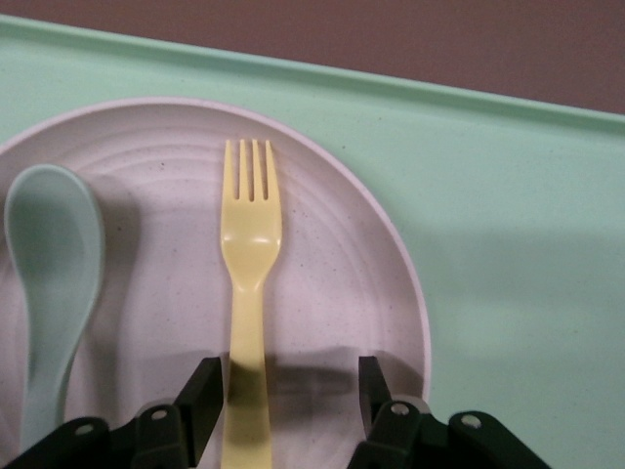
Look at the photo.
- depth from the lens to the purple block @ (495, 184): Not in view
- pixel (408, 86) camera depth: 16 cm
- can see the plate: 1
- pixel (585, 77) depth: 17 cm
